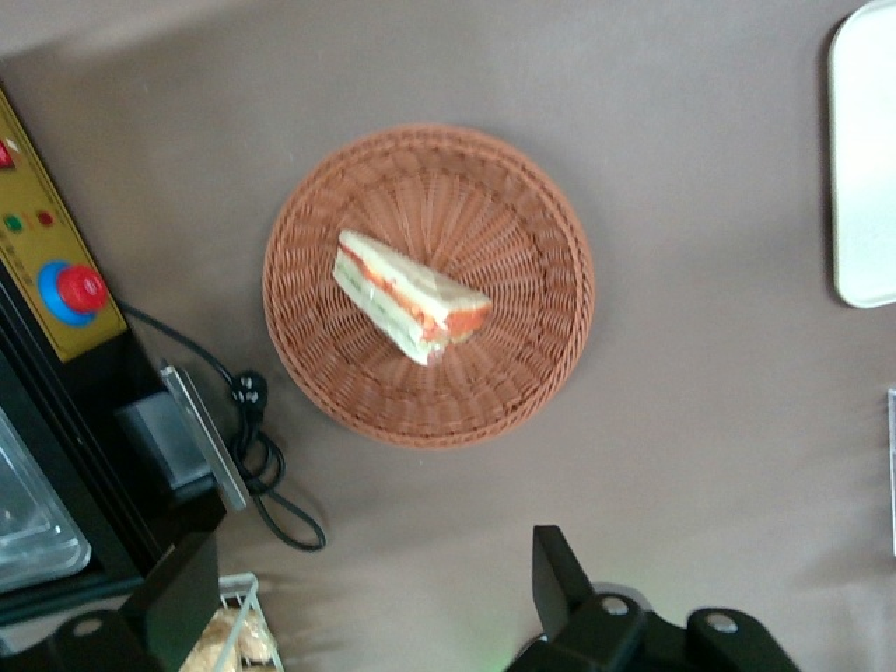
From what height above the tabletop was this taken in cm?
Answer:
52.9 cm
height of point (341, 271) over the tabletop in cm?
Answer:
2.8 cm
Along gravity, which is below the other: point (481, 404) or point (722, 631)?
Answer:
point (481, 404)
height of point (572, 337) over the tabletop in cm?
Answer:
4.8 cm
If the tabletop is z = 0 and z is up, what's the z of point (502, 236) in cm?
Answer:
1.9 cm
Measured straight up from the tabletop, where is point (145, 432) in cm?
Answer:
8.8 cm
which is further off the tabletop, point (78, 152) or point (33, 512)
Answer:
point (33, 512)
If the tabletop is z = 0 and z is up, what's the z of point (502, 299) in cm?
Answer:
1.9 cm
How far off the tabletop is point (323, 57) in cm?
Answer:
0.0 cm
